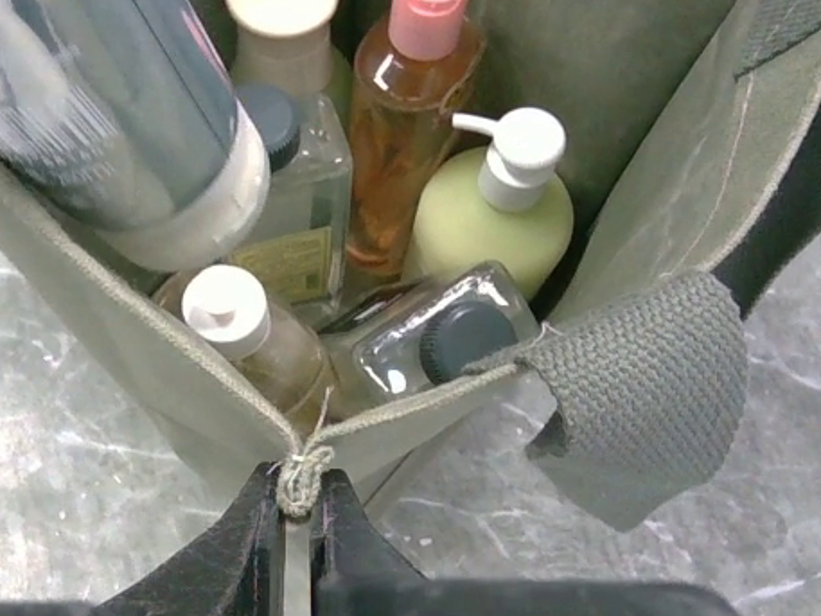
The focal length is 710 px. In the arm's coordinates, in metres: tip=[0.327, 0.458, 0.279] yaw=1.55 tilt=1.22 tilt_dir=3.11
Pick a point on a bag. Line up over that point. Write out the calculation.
Bag: at (760, 139)
Going straight down, the gripper lands at: (318, 473)
Gap right in the picture ~ 0.100 m
Gap up in the picture ~ 0.075 m
Picture right, in the arm's axes = (cos(yaw), sin(yaw)) = (cos(1.55), sin(1.55)) = (0.021, 1.000)
Picture up, in the arm's axes = (-sin(yaw), cos(yaw)) = (-1.000, 0.021)
Move = gap right * picture right + gap up * picture up = 0.100 * (0.021, 1.000) + 0.075 * (-1.000, 0.021) = (-0.073, 0.102) m
Target = tip + move = (0.327, 0.458) + (-0.073, 0.102) = (0.254, 0.560) m
Length of the move = sqrt((-0.073)**2 + 0.102**2) = 0.125 m
Lined up already (within 0.02 m)? 0.125 >= 0.02, so no
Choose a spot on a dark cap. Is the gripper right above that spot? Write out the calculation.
Dark cap: at (270, 106)
Going straight down, the gripper lands at: (318, 473)
Gap right in the picture ~ -0.020 m
Gap up in the picture ~ 0.166 m
Picture right, in the arm's axes = (cos(yaw), sin(yaw)) = (cos(1.55), sin(1.55)) = (0.021, 1.000)
Picture up, in the arm's axes = (-sin(yaw), cos(yaw)) = (-1.000, 0.021)
Move = gap right * picture right + gap up * picture up = -0.020 * (0.021, 1.000) + 0.166 * (-1.000, 0.021) = (-0.166, -0.017) m
Target = tip + move = (0.327, 0.458) + (-0.166, -0.017) = (0.161, 0.441) m
Length of the move = sqrt((-0.166)**2 + (-0.017)**2) = 0.167 m
Lined up (within 0.02 m)? 0.167 >= 0.02, so no
